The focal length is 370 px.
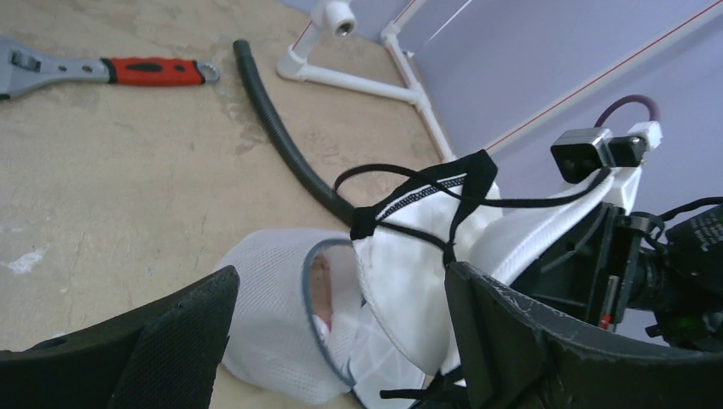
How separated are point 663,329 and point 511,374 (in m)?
0.33

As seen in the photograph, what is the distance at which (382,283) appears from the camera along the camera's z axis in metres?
0.20

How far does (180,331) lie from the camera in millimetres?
99

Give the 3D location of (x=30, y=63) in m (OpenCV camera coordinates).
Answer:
(-0.314, -0.135, 0.338)

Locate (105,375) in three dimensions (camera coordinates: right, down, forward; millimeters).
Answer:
(-51, 33, 71)

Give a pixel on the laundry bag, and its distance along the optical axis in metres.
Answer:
[273, 331], 0.285 metres

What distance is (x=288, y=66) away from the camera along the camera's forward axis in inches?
22.12

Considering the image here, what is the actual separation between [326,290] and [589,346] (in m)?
0.35

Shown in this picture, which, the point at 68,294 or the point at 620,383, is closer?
the point at 620,383

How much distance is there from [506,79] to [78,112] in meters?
0.79

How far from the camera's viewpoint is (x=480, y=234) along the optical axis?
22.5cm

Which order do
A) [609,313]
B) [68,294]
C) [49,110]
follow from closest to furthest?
[609,313] → [68,294] → [49,110]

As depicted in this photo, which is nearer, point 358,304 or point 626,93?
point 358,304

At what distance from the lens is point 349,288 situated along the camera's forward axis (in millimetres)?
400

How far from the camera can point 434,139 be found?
81.7 centimetres

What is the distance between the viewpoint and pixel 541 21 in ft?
2.55

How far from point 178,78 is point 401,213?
14.59 inches

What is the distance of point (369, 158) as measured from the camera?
64.4cm
